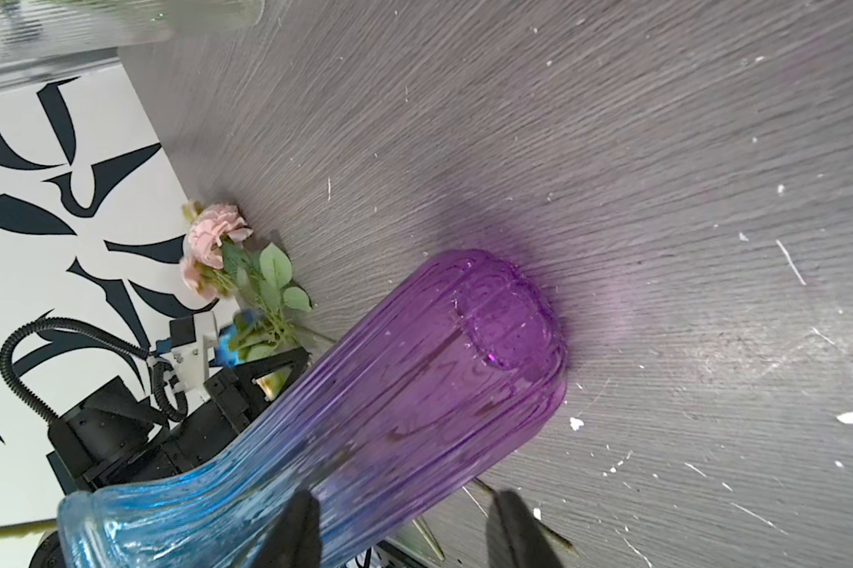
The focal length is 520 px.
Distance from the claw tips to the vase at (406,390) is estimated at 6in.
